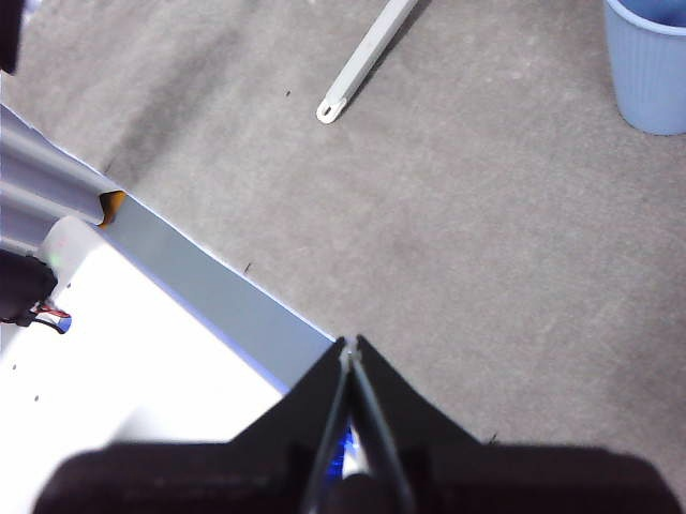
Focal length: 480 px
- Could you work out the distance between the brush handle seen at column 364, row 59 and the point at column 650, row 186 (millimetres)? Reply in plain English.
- The real-world distance between the brush handle seen at column 364, row 59 and the point at column 650, row 186 is approximately 223 millimetres.
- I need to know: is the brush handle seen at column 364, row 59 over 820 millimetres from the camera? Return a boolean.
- False
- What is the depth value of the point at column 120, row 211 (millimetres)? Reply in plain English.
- From the viewpoint of this photo, the point at column 120, row 211 is 1647 millimetres away.
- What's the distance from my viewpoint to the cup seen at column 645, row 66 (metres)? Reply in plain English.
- In this image, the depth of the cup seen at column 645, row 66 is roughly 0.230 metres.
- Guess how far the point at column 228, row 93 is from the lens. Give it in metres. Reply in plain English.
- In camera coordinates, the point at column 228, row 93 has a depth of 0.454 metres.
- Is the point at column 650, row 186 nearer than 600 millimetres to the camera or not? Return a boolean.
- True
